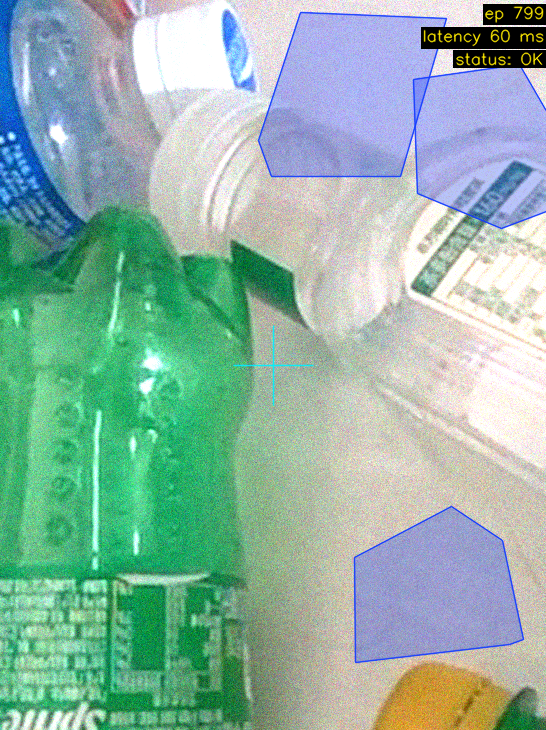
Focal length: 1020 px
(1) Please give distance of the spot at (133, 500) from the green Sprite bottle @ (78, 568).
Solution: Somewhere around 14 mm.
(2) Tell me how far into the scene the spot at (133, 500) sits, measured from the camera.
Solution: The spot at (133, 500) sits about 166 mm away.
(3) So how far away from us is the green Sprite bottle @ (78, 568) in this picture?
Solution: The camera is 160 mm from the green Sprite bottle @ (78, 568).
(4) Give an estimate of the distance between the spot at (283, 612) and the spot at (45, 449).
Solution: About 67 mm apart.
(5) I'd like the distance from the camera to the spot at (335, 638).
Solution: About 202 mm from the camera.
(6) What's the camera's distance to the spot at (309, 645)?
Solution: 203 mm or so.
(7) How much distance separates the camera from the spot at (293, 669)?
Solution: The depth is 202 mm.
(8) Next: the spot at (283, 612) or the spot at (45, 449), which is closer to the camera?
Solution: The spot at (45, 449), by the look of it.
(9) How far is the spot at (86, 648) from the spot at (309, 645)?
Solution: Around 61 mm, point to point.
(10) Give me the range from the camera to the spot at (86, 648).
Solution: The depth is 156 mm.
